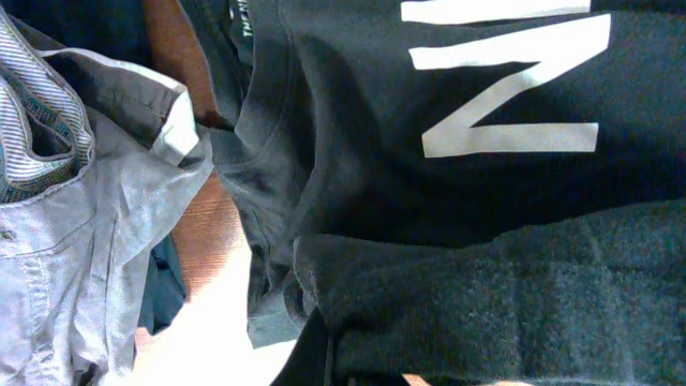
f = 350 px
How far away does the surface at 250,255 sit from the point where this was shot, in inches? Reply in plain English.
9.9 inches.
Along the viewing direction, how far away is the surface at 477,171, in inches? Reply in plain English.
Approximately 7.2 inches.
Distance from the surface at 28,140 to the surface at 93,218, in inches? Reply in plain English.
I'd say 1.8 inches.
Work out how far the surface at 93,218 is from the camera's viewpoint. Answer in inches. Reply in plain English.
Somewhere near 7.2 inches.
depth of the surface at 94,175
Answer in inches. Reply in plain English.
The surface at 94,175 sits about 6.8 inches away.
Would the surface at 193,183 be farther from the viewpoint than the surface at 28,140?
Yes
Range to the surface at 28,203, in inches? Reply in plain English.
5.8 inches from the camera.
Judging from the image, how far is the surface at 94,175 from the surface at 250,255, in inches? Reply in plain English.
Roughly 4.3 inches.
